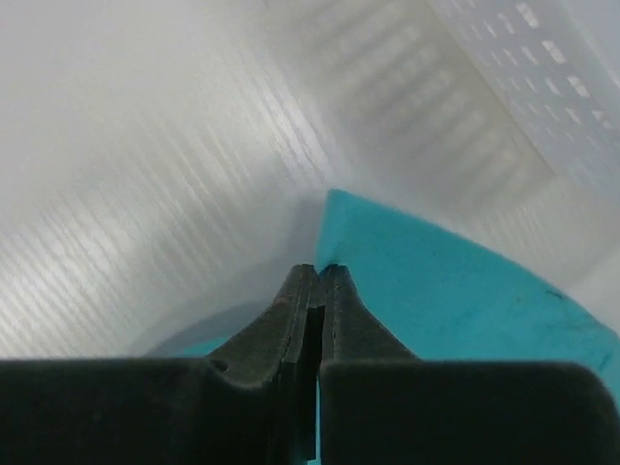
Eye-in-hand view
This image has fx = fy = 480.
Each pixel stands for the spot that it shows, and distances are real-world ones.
Straight-line distance, the spot at pixel (461, 236) to the spot at pixel (391, 143): 0.047 meters.
The distance from the camera to the spot at pixel (391, 143) is 0.178 meters.
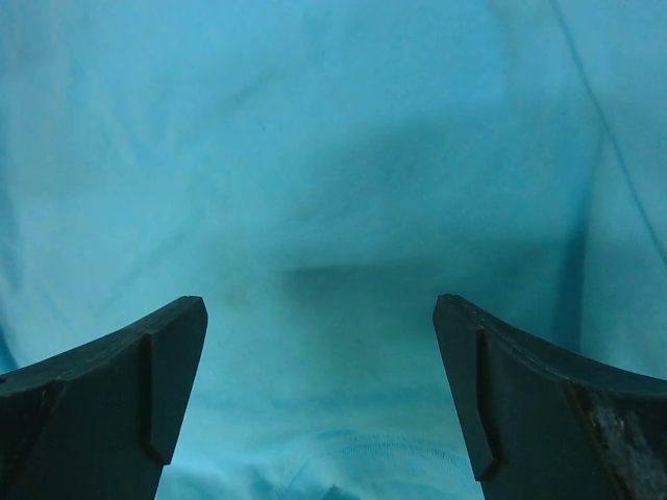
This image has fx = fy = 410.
Straight-line distance, the spot at pixel (328, 267) to the spot at pixel (29, 47): 0.182 meters.
The distance from the camera to the spot at pixel (131, 283) is 0.209 meters.
